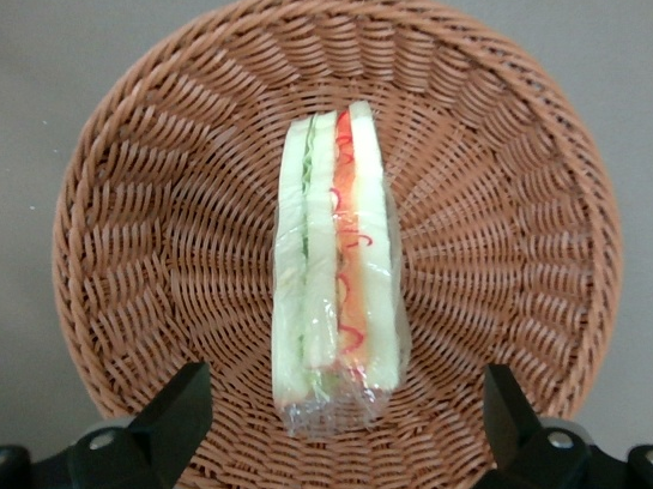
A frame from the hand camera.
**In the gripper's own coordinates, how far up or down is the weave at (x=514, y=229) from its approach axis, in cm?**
Up by 2.7 centimetres

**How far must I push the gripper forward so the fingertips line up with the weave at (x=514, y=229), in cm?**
~12.6 centimetres

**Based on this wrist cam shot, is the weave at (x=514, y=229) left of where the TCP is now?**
No

